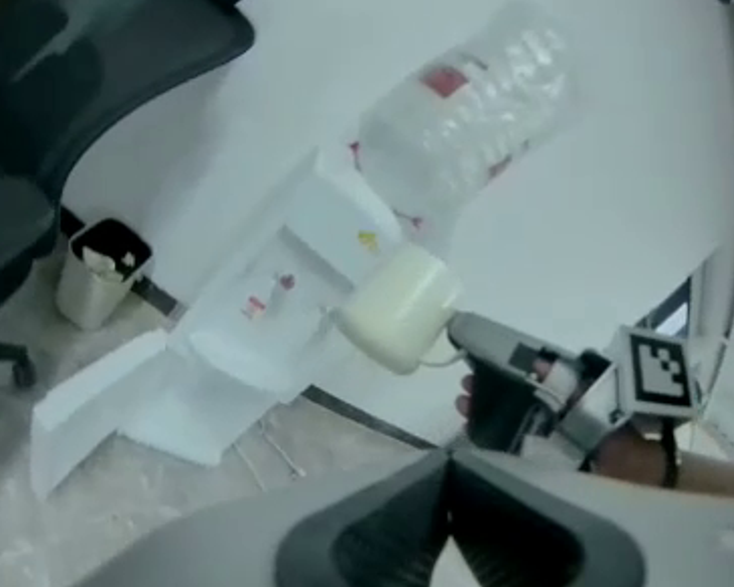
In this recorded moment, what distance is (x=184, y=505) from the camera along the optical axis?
2.078ft

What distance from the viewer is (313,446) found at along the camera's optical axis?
1.11 m

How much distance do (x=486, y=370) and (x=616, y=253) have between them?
139.5 centimetres

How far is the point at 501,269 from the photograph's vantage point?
107.2 cm

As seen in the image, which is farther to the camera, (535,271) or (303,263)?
(535,271)

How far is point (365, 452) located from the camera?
4.270 feet

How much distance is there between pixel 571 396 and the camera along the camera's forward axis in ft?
0.54

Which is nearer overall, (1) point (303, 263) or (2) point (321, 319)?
(1) point (303, 263)

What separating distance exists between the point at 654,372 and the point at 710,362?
431.8cm

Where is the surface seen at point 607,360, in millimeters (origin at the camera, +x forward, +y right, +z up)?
(165, 163, -46)

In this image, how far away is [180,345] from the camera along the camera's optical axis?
537mm

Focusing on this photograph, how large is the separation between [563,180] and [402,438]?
142.9 centimetres

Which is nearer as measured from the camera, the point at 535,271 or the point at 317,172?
the point at 317,172

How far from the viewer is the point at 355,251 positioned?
487 millimetres

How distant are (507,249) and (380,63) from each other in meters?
0.74

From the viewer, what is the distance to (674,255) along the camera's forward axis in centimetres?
117.8

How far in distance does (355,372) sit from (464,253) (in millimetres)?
636

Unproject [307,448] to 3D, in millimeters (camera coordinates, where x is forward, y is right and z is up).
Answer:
(1077, -237, -575)

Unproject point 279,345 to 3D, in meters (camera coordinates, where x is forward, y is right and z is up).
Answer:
(0.602, -0.175, -0.102)

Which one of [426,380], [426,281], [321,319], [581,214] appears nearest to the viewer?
[426,281]

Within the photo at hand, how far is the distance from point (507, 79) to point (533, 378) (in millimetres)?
495

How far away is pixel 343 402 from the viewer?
51.19 inches

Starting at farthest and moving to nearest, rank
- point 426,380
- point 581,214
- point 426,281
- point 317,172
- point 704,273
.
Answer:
point 704,273 → point 426,380 → point 581,214 → point 317,172 → point 426,281
